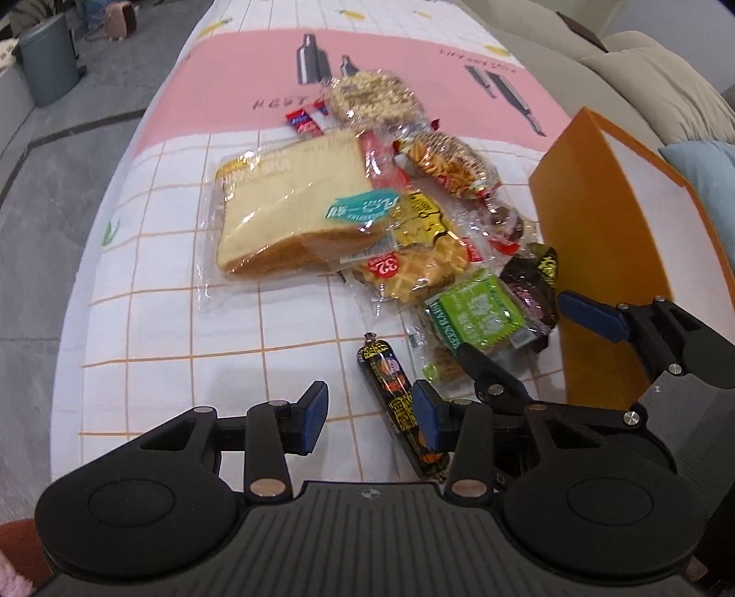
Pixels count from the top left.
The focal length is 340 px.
Which one's further back, the spot at pixel (134, 336) or the spot at pixel (504, 430)?

the spot at pixel (134, 336)

From the viewpoint of this shot, is the spot at pixel (464, 59) under 20cm away? Return a boolean.

false

hey which is further back, the spot at pixel (117, 143) or the spot at pixel (554, 381)

the spot at pixel (117, 143)

I need to know if the spot at pixel (223, 76) is closer than 70cm to the camera. Return a boolean.

true

The spot at pixel (553, 138) is how far from the camera?

39.8cm

